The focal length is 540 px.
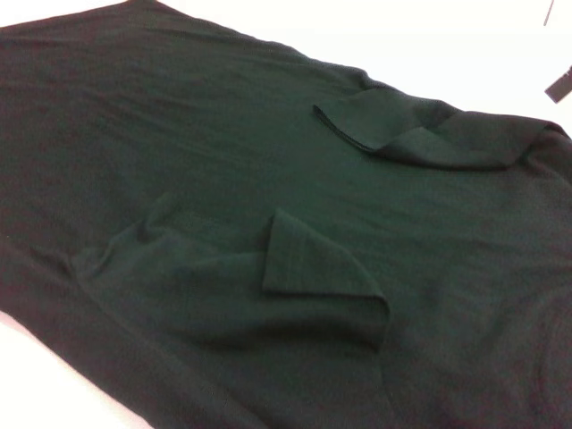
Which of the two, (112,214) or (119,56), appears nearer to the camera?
(112,214)

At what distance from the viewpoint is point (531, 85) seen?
0.628 meters

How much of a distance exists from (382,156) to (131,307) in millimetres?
254

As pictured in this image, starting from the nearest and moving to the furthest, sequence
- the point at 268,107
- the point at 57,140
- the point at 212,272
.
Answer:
the point at 212,272 → the point at 57,140 → the point at 268,107

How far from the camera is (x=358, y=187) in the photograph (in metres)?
0.421

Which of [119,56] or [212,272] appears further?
[119,56]

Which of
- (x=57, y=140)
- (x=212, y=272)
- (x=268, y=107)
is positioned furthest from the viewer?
(x=268, y=107)

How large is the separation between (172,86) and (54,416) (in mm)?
366

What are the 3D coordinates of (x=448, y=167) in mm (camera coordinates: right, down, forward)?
(137, -41, 447)

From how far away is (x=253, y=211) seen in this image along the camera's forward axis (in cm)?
38.7

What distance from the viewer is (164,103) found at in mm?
511

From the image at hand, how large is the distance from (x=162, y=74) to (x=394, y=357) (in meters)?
0.397

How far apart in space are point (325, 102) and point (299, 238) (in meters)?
0.220

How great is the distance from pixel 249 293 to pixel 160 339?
2.21 inches

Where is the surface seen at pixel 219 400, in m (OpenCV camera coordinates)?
(-0.028, 0.086, 0.256)

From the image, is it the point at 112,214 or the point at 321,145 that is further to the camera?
the point at 321,145

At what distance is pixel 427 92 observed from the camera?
59.1cm

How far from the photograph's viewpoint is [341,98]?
21.89 inches

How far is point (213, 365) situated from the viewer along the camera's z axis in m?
0.275

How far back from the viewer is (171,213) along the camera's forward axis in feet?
1.231

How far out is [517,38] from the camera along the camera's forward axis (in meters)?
0.775

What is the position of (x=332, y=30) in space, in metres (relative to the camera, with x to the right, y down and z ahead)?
(0.072, -0.254, 0.745)

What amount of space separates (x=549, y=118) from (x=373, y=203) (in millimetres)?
270
